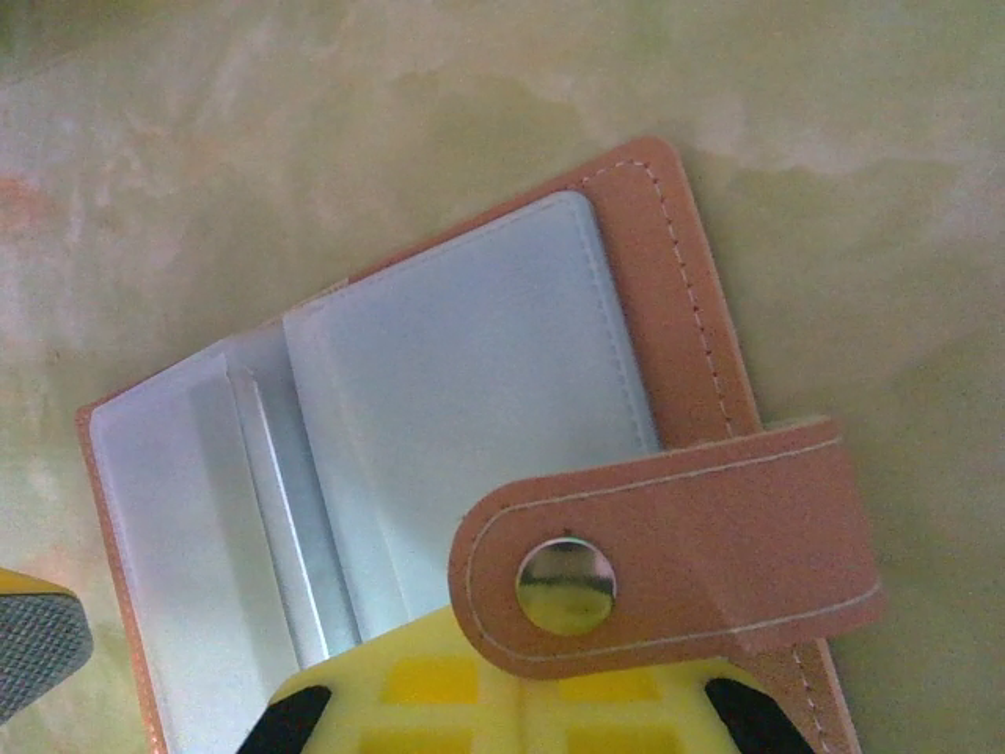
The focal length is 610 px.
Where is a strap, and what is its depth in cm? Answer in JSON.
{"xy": [734, 541], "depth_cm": 5.8}
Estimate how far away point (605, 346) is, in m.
0.080
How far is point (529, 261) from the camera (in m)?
0.086
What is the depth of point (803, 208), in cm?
7.6
